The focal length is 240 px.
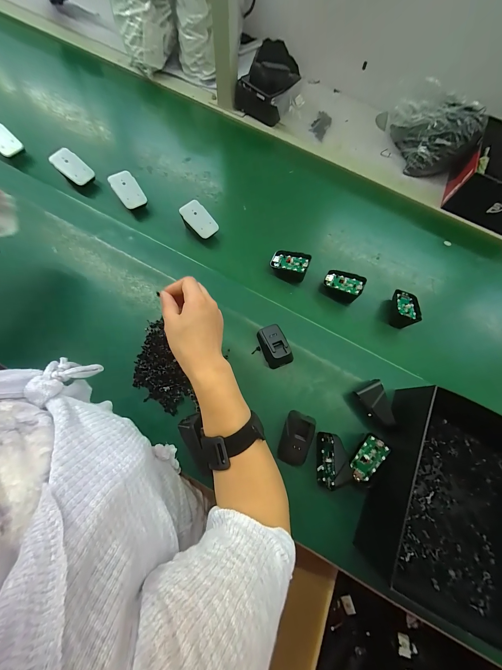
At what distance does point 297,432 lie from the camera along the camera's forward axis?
0.35m

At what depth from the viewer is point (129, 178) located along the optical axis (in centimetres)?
44.3

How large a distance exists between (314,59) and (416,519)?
0.99 meters

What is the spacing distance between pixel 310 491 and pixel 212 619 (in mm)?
224

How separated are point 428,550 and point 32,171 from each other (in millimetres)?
892

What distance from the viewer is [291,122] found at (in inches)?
21.68

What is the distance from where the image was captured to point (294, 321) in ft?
1.47

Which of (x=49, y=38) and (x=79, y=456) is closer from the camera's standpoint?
(x=79, y=456)

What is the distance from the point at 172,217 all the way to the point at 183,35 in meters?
0.41

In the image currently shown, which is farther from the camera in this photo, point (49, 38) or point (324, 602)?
point (49, 38)

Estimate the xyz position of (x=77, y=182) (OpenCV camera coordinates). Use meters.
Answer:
(-0.327, -0.290, 0.462)

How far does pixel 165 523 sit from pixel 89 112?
1.07 m

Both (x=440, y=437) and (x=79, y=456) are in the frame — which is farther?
(x=440, y=437)

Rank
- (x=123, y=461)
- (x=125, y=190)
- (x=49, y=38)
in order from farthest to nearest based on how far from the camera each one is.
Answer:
1. (x=49, y=38)
2. (x=125, y=190)
3. (x=123, y=461)

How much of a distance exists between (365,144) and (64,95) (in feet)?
2.82

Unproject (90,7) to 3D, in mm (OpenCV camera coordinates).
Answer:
(-415, -854, 618)

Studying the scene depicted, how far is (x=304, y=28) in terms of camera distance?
20.87 inches

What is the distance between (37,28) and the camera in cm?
56.9

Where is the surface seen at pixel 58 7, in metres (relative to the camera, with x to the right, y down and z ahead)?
(-0.474, -0.811, 0.589)

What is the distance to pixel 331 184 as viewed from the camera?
528 mm

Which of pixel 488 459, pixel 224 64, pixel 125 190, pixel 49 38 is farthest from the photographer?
pixel 49 38

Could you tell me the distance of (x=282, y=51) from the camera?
550 mm

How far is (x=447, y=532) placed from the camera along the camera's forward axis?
33.9 cm
